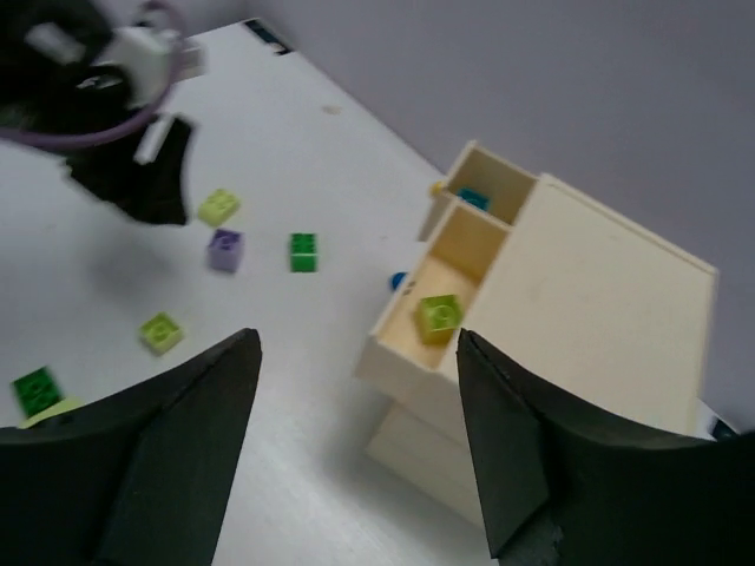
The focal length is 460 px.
If the left half of the photo were blacked out, could you still see the green lego @ (38, 392)?
a: no
b: yes
=> a
To swap the purple lego @ (227, 247) and the green lego @ (38, 392), which way should someone at the camera slide the purple lego @ (227, 247), right or left?
a: left
b: right
=> a
If the photo were rotated 90 degrees clockwise, which would be further right: the green lego @ (38, 392) or the purple lego @ (227, 247)?
a: the purple lego
b: the green lego
=> a
